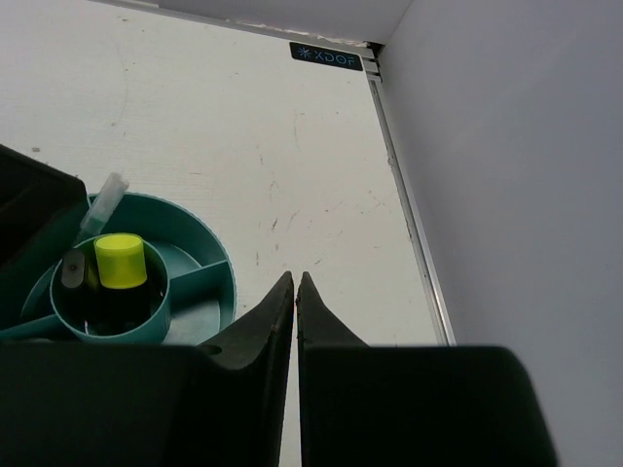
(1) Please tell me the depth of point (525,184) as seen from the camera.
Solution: 0.380 m.
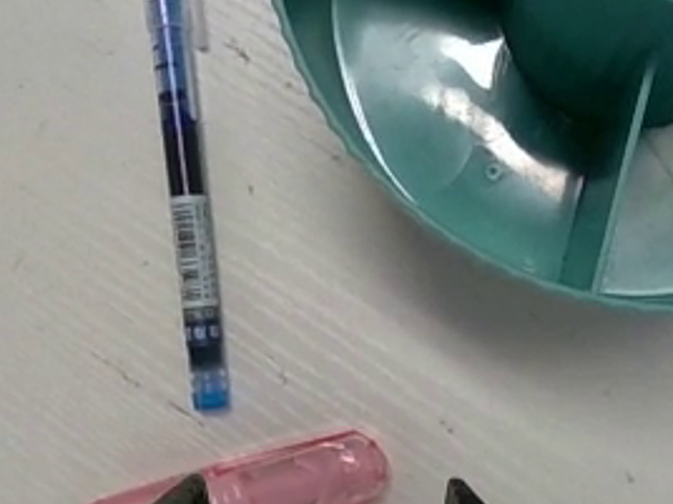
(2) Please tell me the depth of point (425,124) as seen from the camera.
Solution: 0.243 m.
